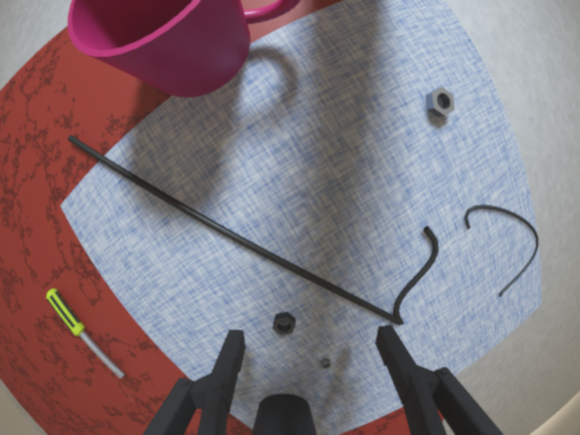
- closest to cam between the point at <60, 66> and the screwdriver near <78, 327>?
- the point at <60, 66>
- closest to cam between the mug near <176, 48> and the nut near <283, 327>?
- the mug
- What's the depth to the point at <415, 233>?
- 18.4 cm
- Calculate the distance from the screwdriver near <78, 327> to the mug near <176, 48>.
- 26.7 cm
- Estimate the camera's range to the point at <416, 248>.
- 18.7 cm
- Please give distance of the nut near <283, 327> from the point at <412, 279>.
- 10.9 cm
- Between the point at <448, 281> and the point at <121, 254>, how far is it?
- 27.5 cm
